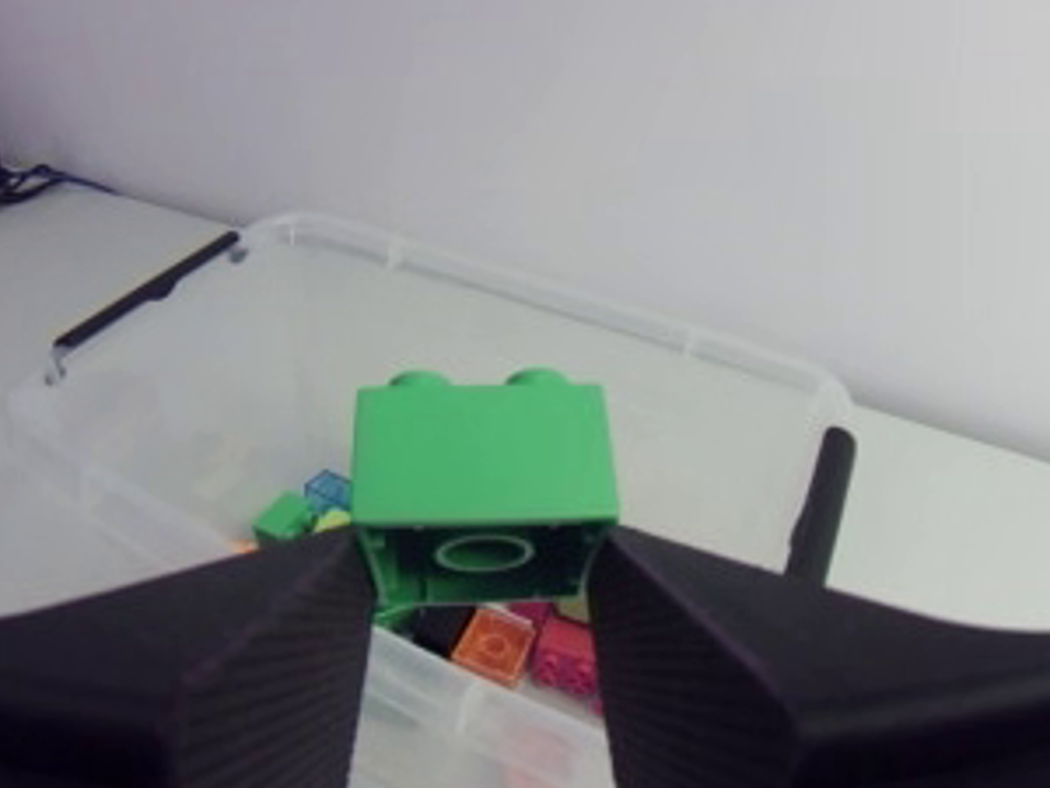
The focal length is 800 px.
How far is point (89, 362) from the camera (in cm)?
29.1
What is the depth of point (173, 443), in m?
0.346
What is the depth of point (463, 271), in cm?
34.8
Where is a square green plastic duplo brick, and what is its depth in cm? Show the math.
Pixel: (481, 457)
Edges: (356, 491), (615, 479)
Apparent size = sqrt((615 - 356)^2 + (491 - 479)^2) = 259 px
Actual size ≈ 3.0 cm
Depth = focal length * actual size / apparent size = 800 * 3.0 / 259 = 9.3 cm
